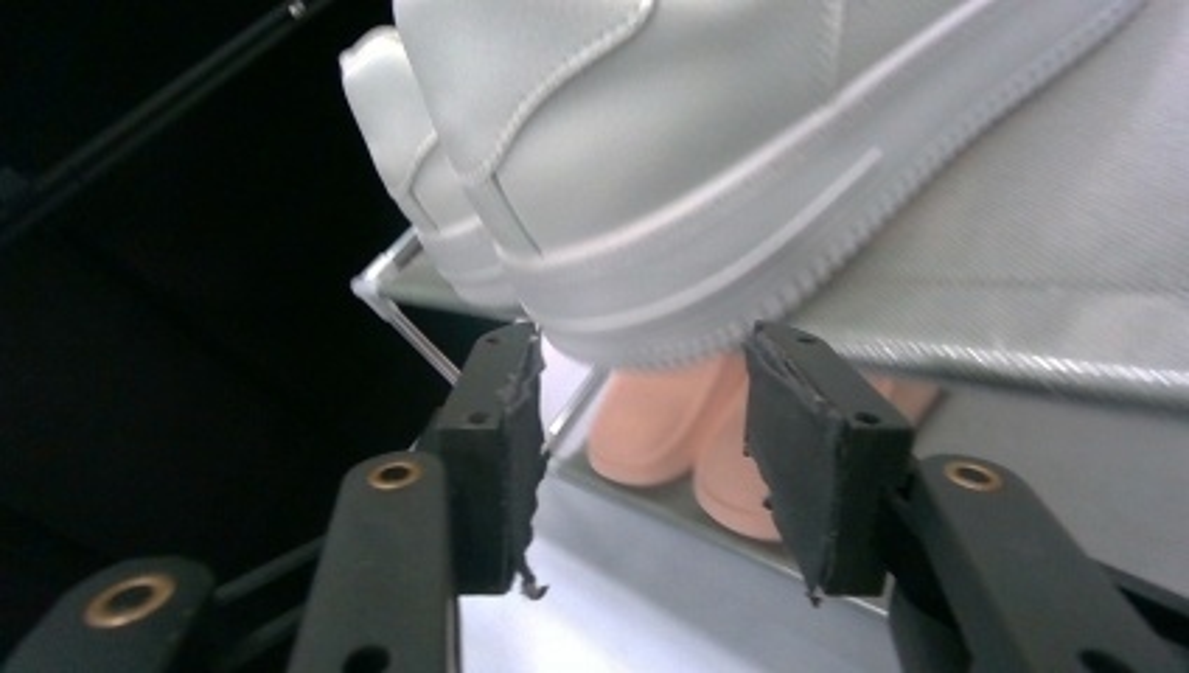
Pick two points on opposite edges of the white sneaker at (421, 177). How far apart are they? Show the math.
Real span ~ 9.6 cm
Opposite edges: (359, 39), (479, 305)
Apparent span = sqrt((479 - 359)**2 + (305 - 39)**2) = 292 px
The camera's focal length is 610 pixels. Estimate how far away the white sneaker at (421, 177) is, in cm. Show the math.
Distance = focal length * real span / apparent span = 610 * 9.6 / 292 = 20.1 cm
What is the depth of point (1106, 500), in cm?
24.9
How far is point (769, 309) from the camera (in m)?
0.15
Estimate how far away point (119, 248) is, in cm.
101.8
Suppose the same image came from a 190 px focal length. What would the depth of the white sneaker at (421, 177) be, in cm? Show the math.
Distance = focal length * real span / apparent span = 190 * 9.6 / 292 = 6.2 cm
